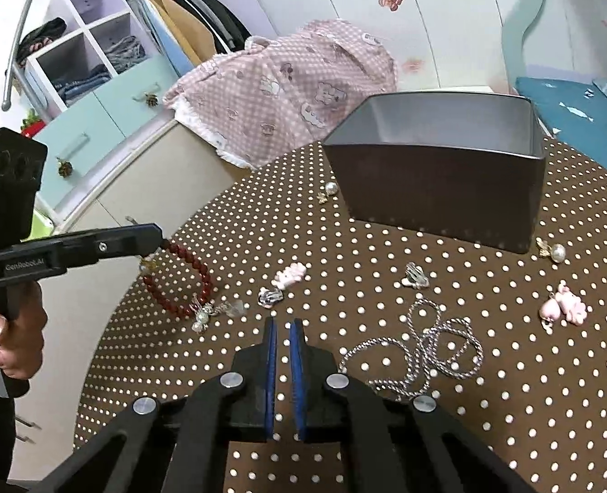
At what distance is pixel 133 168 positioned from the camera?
761mm

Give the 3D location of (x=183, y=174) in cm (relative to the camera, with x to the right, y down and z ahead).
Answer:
(-43.3, -26.8, 93.3)

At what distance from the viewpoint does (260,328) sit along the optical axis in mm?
182

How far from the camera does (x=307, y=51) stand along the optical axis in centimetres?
75.0

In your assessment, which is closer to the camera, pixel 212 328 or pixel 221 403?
pixel 221 403

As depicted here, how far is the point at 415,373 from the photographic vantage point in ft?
0.407

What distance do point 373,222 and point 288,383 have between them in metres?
0.131

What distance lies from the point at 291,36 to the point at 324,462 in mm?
1042

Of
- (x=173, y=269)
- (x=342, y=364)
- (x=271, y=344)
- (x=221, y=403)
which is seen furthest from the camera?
(x=173, y=269)

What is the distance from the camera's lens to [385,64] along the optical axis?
3.014ft

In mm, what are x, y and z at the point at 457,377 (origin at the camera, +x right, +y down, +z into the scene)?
(78, 63, 113)

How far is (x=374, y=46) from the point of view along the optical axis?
0.888 meters

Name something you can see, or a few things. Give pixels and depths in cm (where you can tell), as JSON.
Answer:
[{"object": "silver chain necklace", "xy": [423, 350]}, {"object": "dark open box", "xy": [440, 187], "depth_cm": 14.9}, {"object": "small clip", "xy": [414, 276], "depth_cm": 16.2}, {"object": "bracelet", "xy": [186, 278]}]

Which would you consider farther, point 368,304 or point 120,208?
point 120,208

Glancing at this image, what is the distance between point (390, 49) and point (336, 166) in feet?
4.392

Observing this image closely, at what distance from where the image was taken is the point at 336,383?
0.075 m

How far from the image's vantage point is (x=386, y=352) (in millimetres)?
139

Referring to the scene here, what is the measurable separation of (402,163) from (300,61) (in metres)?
0.767
